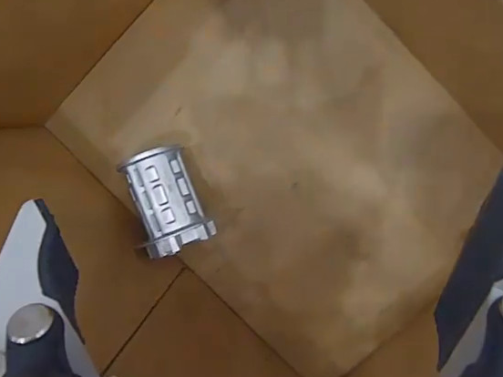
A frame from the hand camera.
> Sanity check: how long is the small silver ribbed cylinder really? Measure in mm.
About 67 mm.
> Find the distance between the small silver ribbed cylinder and the camera. Measure in mm.
About 285 mm.
> Set the gripper width for the small silver ribbed cylinder: how wide is it? Measure in mm.
About 39 mm.
